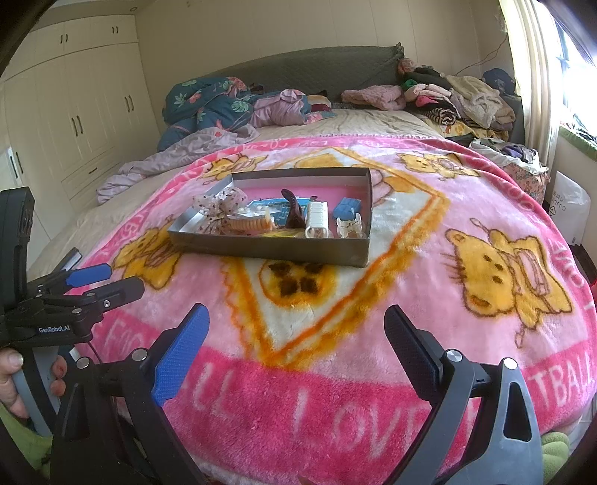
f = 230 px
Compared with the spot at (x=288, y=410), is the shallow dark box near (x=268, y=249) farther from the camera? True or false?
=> True
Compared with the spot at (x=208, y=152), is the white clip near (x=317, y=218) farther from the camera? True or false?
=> False
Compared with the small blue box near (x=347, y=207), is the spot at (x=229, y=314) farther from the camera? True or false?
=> False
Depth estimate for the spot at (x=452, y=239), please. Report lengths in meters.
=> 0.264 m
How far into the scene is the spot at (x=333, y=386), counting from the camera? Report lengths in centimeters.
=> 16.4 cm
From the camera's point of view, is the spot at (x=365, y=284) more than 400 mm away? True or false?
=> False
